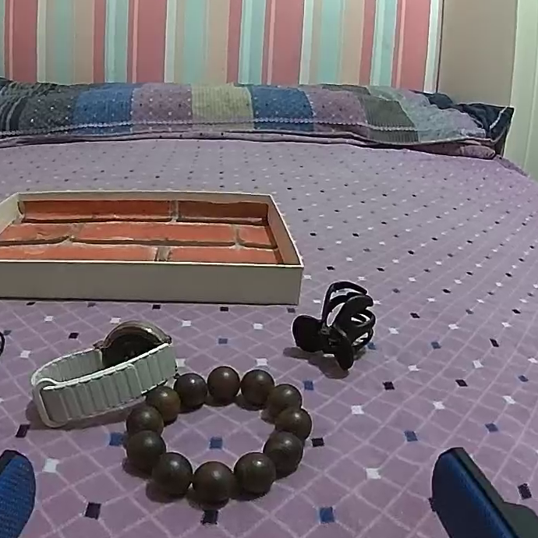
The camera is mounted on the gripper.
Okay, and how long is the white-strap watch? (in centimeters) Roughly is fine.
9cm
Which is closer: the brick-lined tray, the white-strap watch?
The white-strap watch
